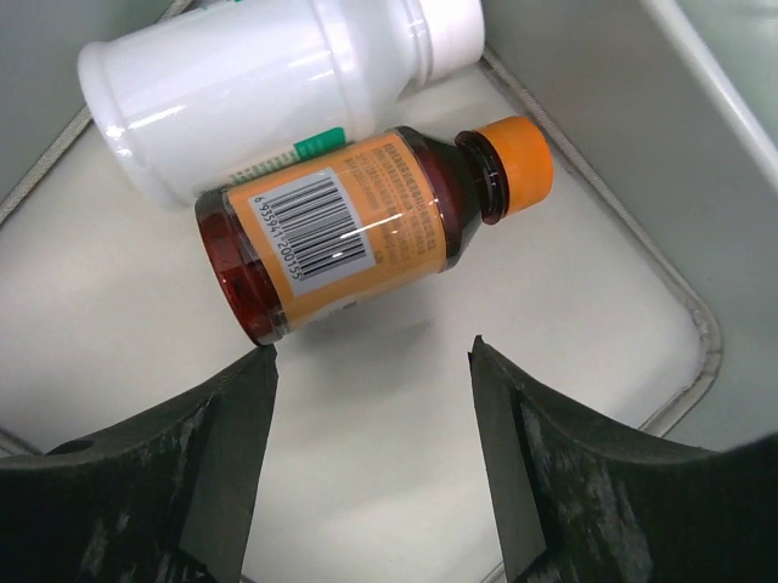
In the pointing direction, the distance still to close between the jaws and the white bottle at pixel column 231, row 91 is 3.2 centimetres.
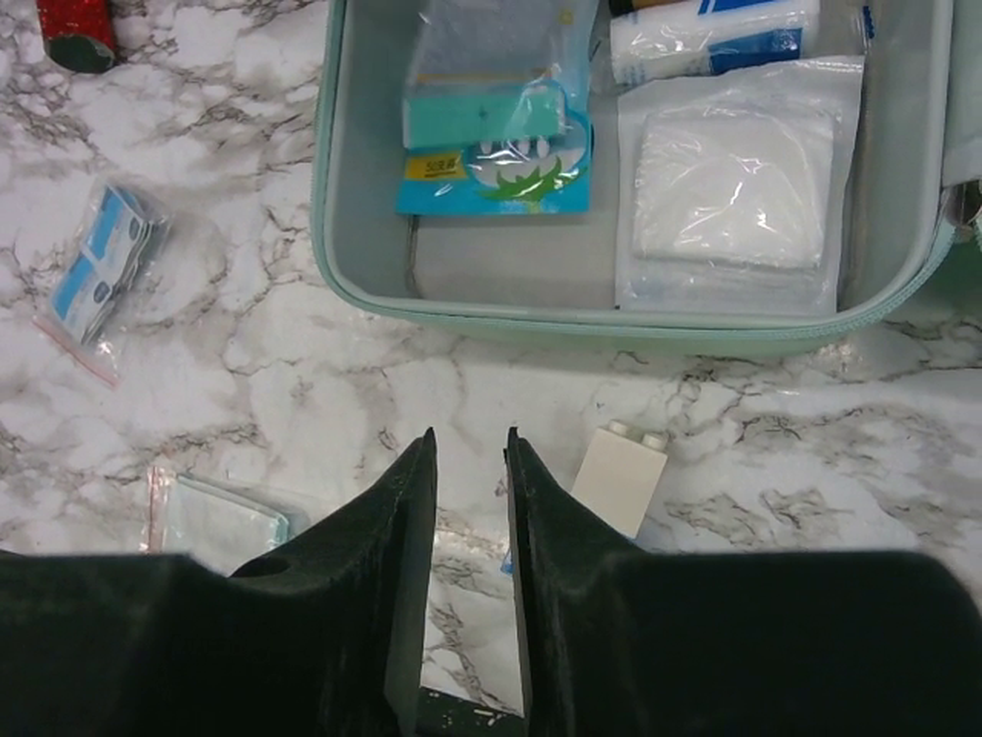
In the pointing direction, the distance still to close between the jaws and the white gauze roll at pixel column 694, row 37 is 18.7 centimetres.
